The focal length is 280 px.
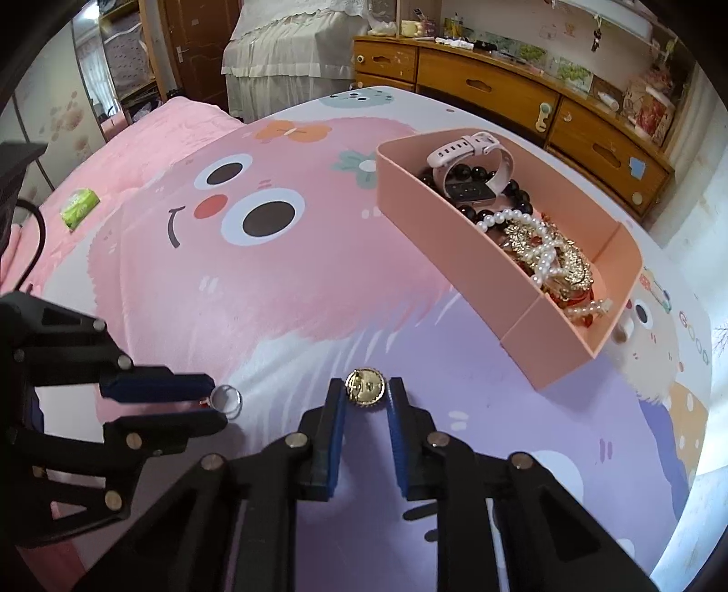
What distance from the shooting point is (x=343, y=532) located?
0.096 m

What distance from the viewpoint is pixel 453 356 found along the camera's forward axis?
13.8 centimetres

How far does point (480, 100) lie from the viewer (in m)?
0.600

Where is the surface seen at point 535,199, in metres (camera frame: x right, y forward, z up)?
(0.145, 0.190, 0.097)

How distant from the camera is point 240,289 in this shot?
161 millimetres

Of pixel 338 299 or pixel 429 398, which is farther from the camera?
pixel 338 299

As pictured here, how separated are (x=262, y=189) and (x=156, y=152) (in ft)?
2.550

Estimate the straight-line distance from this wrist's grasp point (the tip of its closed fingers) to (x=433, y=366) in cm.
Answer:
3.5

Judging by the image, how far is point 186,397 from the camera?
4.50 inches

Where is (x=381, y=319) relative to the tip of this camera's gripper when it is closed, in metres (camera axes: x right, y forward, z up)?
(0.008, 0.020, 0.033)

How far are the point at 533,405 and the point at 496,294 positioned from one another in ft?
0.205

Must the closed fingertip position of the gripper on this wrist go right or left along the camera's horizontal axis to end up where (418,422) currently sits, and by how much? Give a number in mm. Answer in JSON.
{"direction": "right", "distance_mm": 18}

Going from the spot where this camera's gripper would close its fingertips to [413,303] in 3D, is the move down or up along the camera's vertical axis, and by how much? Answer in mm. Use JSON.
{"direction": "up", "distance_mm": 42}

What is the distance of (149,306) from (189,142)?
2.384 feet

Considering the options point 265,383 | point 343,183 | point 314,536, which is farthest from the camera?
point 343,183

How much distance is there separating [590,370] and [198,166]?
419 millimetres

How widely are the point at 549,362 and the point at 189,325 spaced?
0.202 metres

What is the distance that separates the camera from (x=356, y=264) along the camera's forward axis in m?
0.168

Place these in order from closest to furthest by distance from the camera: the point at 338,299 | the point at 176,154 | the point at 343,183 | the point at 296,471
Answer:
the point at 296,471, the point at 338,299, the point at 343,183, the point at 176,154

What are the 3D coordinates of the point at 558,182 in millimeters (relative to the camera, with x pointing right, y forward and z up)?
(152, 162, 103)

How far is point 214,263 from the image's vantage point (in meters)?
0.173

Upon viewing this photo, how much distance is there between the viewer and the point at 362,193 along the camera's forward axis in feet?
0.672

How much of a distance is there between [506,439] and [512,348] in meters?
0.048

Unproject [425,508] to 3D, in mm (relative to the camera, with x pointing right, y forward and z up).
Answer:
(27, 101, -88)

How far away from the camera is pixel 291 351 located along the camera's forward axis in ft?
0.461

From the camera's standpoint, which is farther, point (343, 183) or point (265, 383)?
point (343, 183)
